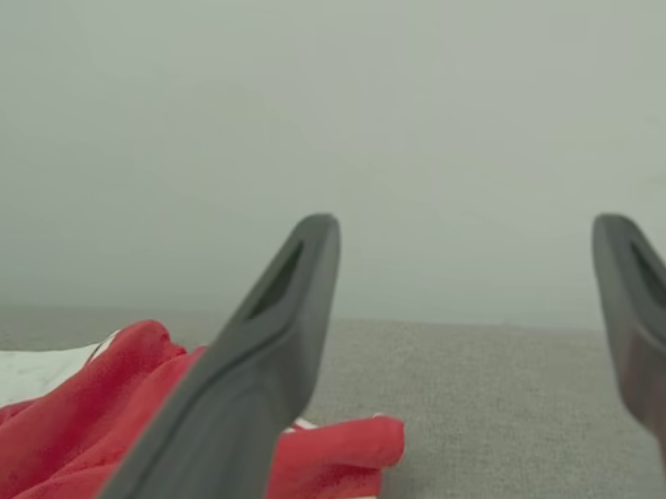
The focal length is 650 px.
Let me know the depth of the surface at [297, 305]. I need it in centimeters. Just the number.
9.1
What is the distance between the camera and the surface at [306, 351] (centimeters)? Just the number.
9.0
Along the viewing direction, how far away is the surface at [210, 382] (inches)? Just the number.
3.2
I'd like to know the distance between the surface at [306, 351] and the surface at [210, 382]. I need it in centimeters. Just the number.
1.4
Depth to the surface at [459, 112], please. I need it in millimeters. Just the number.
546
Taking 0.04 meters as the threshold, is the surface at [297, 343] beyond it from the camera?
Yep
